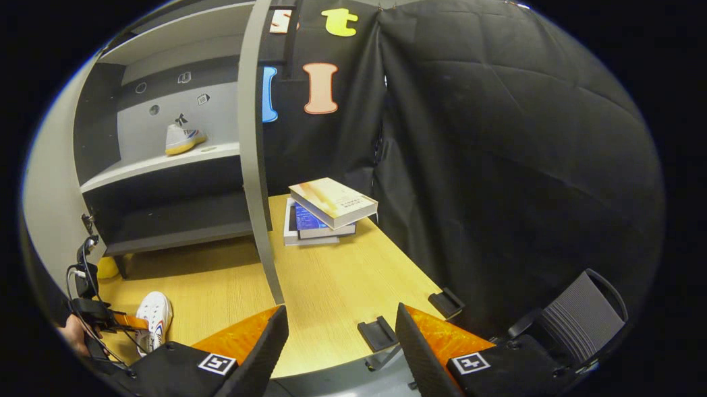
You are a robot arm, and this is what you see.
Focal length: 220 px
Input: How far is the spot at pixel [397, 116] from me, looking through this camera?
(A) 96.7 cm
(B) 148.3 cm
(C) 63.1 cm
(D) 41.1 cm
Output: (A) 96.7 cm
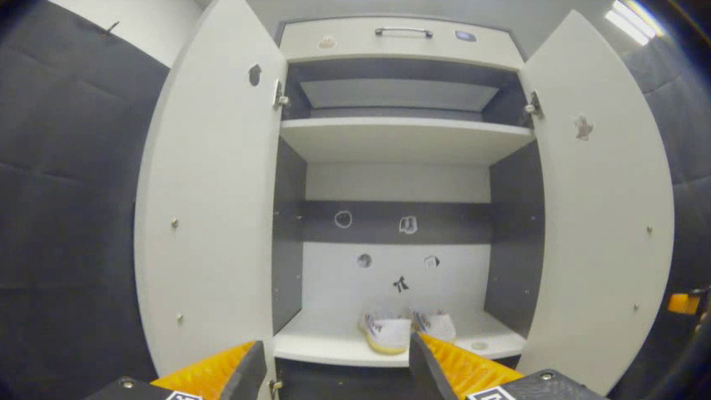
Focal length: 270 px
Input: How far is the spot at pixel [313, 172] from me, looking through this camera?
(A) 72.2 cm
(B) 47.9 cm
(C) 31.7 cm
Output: (A) 72.2 cm
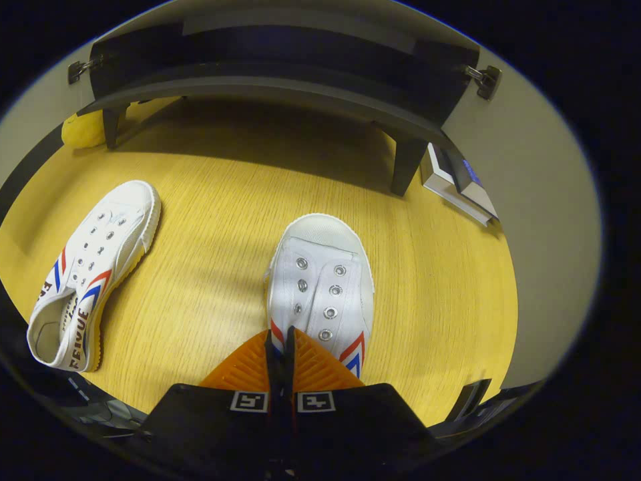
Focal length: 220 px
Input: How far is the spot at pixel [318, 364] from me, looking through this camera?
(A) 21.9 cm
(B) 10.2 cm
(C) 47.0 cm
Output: (B) 10.2 cm
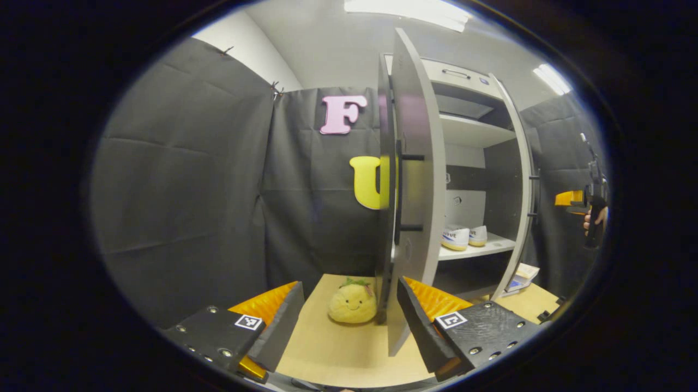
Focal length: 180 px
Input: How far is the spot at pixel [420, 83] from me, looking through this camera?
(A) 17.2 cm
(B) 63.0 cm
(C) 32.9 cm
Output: (A) 17.2 cm
